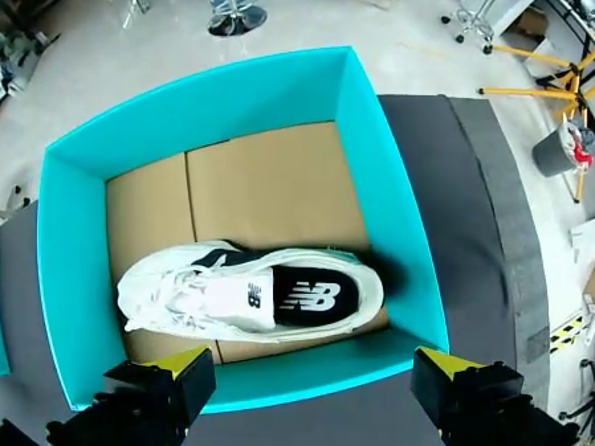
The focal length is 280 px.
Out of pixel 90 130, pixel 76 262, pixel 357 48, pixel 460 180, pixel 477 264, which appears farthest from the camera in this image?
pixel 357 48

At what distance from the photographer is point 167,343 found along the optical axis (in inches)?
12.08

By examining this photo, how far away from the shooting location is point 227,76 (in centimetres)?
24.2

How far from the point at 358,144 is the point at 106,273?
36.5 centimetres

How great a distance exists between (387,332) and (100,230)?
401 millimetres

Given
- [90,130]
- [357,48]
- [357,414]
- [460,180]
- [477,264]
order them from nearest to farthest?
1. [90,130]
2. [357,414]
3. [477,264]
4. [460,180]
5. [357,48]

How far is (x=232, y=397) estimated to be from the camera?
18.3 cm

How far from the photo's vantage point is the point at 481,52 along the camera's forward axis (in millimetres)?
1398

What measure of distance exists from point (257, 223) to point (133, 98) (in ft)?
0.683

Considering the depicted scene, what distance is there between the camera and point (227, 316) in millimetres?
227

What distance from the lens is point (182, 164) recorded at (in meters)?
0.354

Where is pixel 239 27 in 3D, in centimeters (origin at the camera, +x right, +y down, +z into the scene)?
(-39.0, -127.0, 144.4)

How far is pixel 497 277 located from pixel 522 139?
149.8cm

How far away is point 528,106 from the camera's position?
127.1cm

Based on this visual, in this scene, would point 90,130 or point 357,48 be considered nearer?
point 90,130

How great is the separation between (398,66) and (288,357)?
1601 mm

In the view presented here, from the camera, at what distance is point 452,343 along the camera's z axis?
1.003ft

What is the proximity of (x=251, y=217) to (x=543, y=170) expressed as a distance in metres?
1.713

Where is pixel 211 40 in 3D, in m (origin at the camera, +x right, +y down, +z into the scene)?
(-0.553, -1.160, 1.422)

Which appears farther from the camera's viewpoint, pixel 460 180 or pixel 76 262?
pixel 460 180

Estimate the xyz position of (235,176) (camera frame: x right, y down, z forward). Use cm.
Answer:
(-8.0, -6.0, 35.0)

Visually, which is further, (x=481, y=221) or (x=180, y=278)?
(x=481, y=221)

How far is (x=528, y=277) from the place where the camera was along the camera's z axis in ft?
1.060
